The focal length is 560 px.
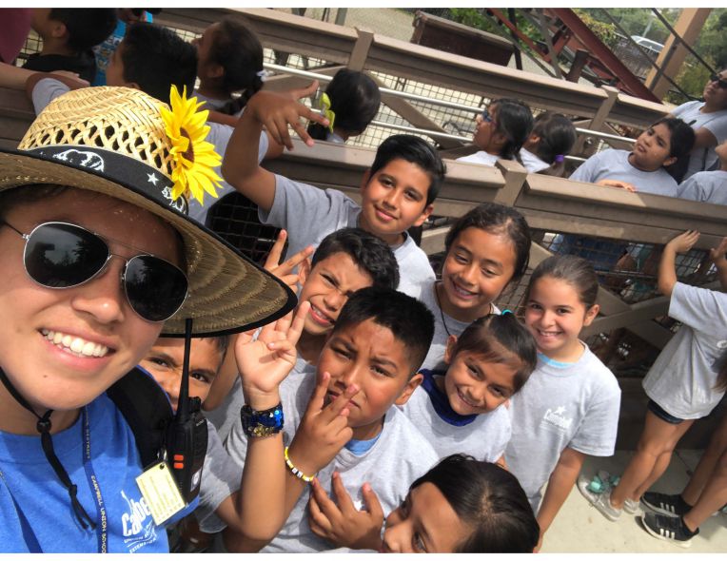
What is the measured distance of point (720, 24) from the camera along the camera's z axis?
1292 centimetres

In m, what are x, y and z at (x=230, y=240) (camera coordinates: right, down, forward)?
(-0.59, -0.18, 2.53)

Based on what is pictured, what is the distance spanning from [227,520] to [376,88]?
2433 millimetres

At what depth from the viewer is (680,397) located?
117 inches

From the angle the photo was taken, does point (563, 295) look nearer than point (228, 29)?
Yes

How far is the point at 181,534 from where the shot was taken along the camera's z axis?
171 centimetres

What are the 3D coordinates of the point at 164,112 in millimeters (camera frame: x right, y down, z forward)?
(-344, -290, 975)

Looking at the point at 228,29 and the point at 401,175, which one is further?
the point at 228,29

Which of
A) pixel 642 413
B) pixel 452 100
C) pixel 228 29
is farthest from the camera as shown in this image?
pixel 452 100

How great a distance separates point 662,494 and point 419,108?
399cm

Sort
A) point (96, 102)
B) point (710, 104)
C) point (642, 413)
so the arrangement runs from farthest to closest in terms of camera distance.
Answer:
point (710, 104), point (642, 413), point (96, 102)

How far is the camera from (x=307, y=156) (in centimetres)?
231

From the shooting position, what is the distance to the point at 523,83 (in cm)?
483

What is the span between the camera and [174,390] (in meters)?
1.50

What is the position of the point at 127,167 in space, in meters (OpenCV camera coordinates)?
(-0.38, -0.18, 0.91)

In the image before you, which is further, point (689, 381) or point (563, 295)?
point (689, 381)

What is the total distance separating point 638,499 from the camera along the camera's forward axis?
3273 mm

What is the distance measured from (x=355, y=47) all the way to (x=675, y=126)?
7.70ft

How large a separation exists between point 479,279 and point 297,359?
83 centimetres

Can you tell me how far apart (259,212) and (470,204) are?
1.02 metres

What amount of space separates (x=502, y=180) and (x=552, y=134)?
1.92 meters

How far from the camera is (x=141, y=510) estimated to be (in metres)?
1.09

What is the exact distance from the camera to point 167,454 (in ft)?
3.80
